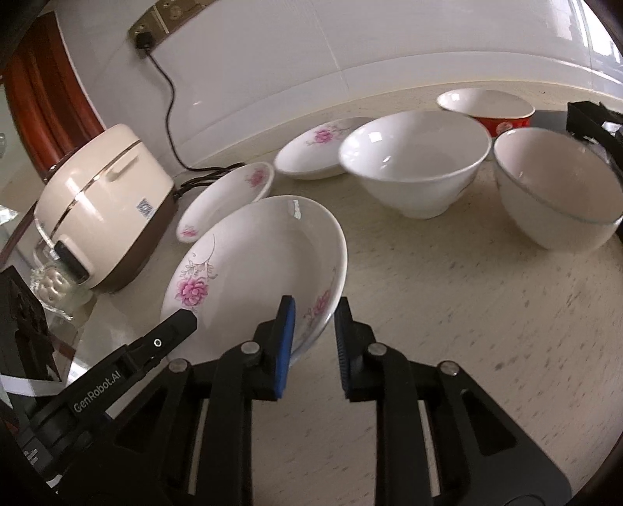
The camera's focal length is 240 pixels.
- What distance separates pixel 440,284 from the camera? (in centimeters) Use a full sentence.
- In this image, the depth of pixel 440,284 is roughly 13.4 cm.
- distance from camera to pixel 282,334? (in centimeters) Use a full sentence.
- From the viewpoint of this photo, pixel 282,334 is 8.6 cm away.
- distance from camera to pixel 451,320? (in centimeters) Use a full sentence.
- Along the camera's viewing axis, pixel 451,320 is 11.8 cm out.
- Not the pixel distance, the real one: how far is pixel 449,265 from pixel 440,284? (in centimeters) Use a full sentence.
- Measured point to point, pixel 449,265 and pixel 440,284 are 1.6 cm apart.
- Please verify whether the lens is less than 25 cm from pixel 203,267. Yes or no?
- yes
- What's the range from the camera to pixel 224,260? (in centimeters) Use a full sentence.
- From the viewpoint of this photo, pixel 224,260 is 18.5 cm away.
